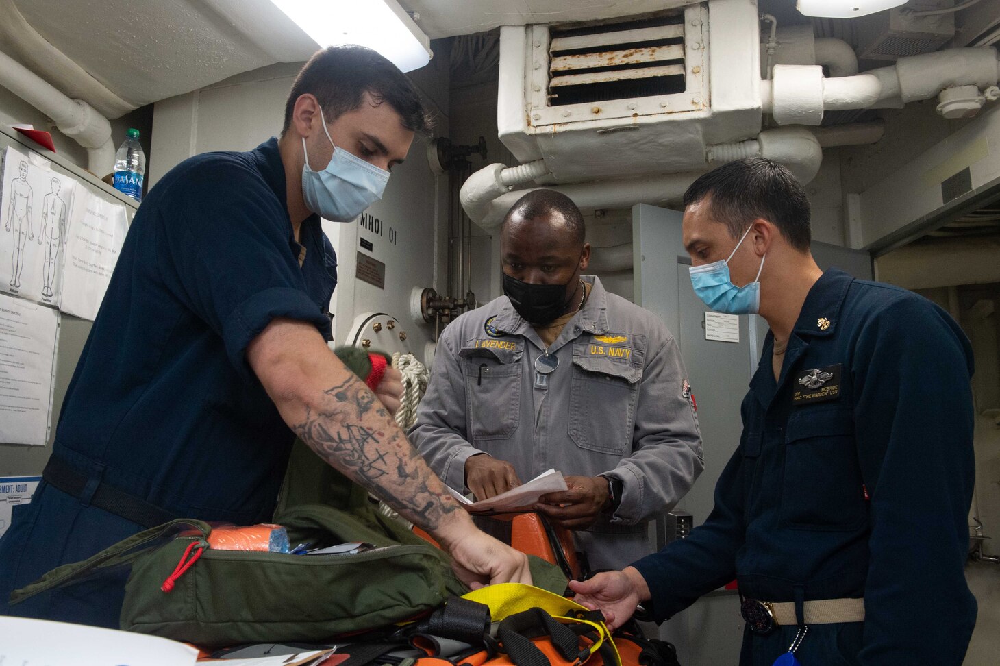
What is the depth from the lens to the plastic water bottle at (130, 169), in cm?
278.9
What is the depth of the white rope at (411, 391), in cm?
298.8
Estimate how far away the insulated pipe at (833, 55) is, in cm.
366.0
